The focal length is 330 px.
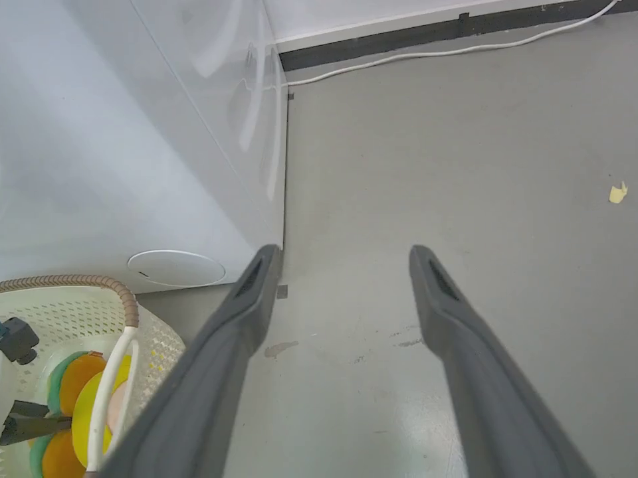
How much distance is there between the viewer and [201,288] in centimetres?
52.6

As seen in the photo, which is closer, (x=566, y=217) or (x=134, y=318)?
(x=134, y=318)

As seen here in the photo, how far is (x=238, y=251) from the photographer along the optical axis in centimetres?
40.1

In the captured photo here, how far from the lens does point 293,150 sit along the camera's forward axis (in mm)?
642

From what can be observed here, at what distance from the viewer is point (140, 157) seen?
0.272 m

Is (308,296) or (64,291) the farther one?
(308,296)

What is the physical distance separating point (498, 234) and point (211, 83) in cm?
43.4

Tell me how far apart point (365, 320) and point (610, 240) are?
1.243ft

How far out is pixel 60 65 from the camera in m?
0.209

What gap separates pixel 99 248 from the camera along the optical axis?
377 mm

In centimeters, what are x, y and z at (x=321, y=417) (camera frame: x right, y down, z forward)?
(0.3, 22.6, 39.4)

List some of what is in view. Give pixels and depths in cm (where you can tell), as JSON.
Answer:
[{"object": "white cable", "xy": [443, 54]}, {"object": "yellow scrap", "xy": [617, 192], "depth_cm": 47.8}]

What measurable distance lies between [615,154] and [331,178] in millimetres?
477

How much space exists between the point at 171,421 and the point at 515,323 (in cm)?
46.1

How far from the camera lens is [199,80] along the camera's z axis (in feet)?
1.033

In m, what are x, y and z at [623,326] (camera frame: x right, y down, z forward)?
(0.388, 0.111, 0.375)

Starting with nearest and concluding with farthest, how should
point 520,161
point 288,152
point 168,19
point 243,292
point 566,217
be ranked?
point 243,292, point 168,19, point 566,217, point 520,161, point 288,152

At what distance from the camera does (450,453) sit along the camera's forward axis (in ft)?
1.104
